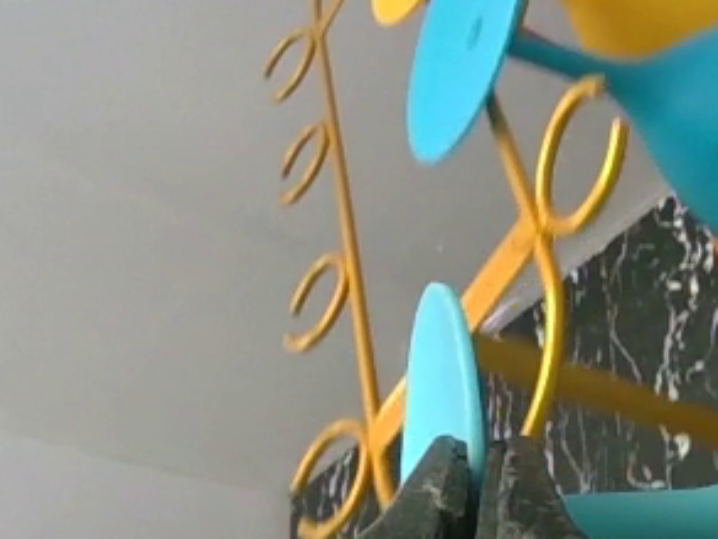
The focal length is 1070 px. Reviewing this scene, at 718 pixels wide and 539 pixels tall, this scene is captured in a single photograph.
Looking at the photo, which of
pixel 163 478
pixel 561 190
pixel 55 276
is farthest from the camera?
pixel 163 478

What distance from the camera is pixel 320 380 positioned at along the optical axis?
101.2 cm

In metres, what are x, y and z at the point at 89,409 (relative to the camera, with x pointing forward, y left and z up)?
(1.065, 0.251, -0.135)

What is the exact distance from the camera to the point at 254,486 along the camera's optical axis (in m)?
1.179

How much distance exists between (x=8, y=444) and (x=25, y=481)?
1.60 inches

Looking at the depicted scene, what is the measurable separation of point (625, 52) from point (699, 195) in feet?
0.246

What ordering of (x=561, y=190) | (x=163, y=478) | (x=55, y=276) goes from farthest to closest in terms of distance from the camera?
(x=163, y=478), (x=55, y=276), (x=561, y=190)

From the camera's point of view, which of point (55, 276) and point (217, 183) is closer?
point (217, 183)

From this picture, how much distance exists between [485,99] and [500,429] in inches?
23.99

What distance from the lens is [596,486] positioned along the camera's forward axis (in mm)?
713

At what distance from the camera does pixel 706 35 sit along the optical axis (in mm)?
310

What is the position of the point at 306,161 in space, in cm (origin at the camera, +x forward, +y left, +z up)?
(77.6, 3.4, 7.6)

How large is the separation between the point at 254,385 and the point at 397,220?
0.273m

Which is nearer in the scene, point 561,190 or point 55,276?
point 561,190

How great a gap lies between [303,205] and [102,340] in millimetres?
262

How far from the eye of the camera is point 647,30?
1.172 ft

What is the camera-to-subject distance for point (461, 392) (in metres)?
0.154

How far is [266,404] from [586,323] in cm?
37.3

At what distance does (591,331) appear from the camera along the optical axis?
782 millimetres

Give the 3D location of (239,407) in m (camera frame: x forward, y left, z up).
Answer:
(1.053, 0.110, -0.134)

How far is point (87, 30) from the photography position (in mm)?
710

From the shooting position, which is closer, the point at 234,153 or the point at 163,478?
the point at 234,153

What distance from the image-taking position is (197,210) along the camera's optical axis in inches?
32.93
